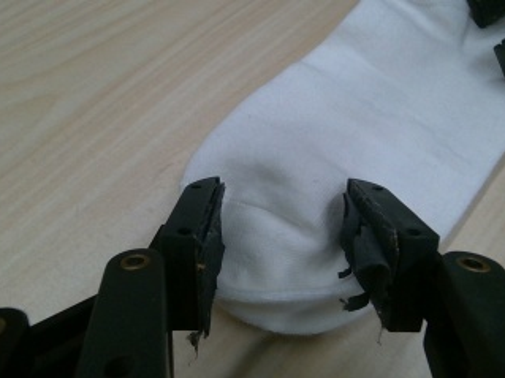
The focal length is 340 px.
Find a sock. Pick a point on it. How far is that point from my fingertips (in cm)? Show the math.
Where the fingertips would meet: at (284, 212), depth ≈ 11.4 cm
Sock: at (396, 111), depth ≈ 12.9 cm
Ahead = object depth - fingertip depth = 12.9 - 11.4 = 1.5 cm
Right of the fingertips ≈ 4.4 cm
Down from the fingertips ≈ -3.7 cm
Total distance = sqrt(ahead^2 + right^2 + down^2) = sqrt(1.5^2 + 4.4^2 + (-3.7)^2) = 5.9 cm
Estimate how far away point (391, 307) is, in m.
0.07
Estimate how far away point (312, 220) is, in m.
0.10
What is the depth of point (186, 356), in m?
0.10
